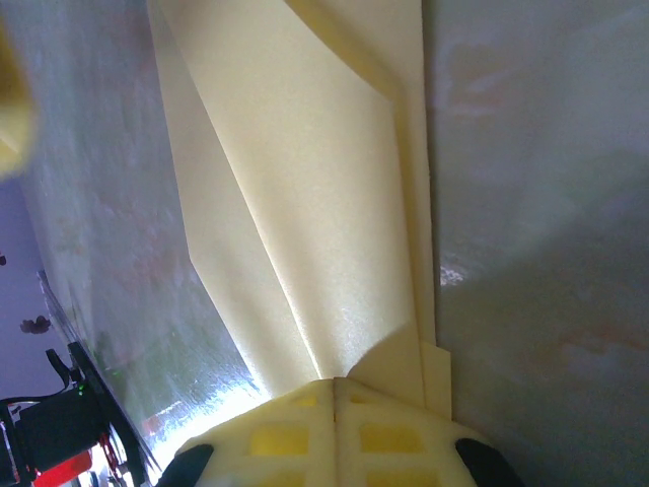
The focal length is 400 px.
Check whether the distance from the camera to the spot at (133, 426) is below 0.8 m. Yes
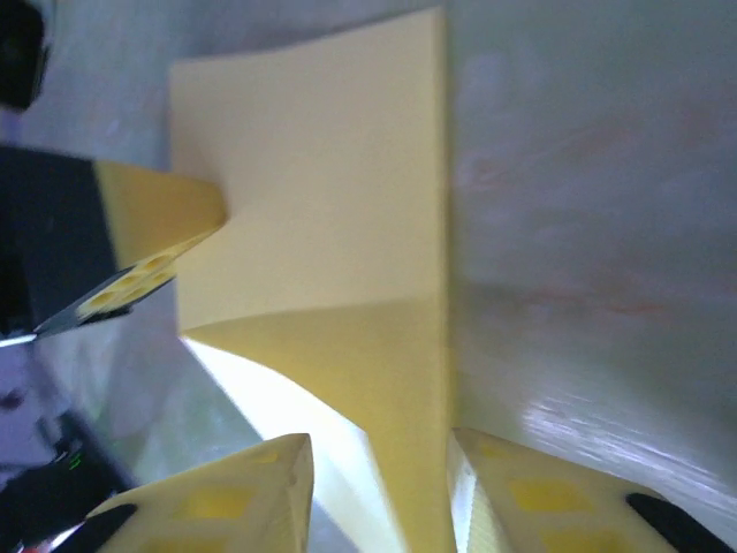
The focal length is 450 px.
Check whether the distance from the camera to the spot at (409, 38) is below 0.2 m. Yes
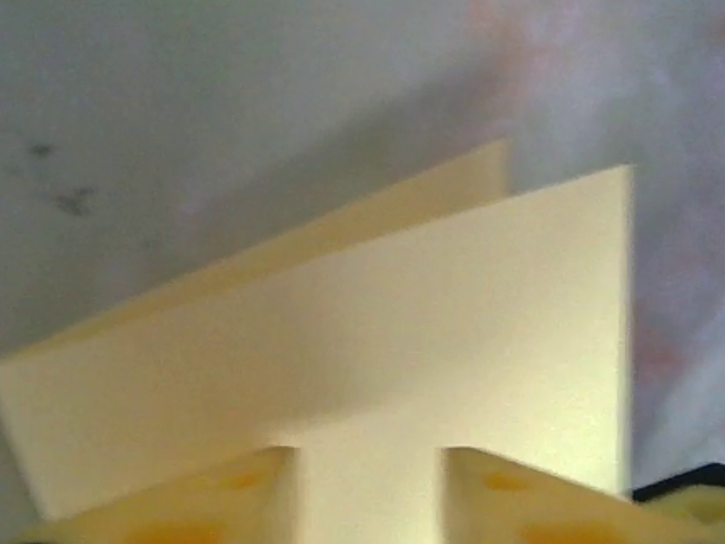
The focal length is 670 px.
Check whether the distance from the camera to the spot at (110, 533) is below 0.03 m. No
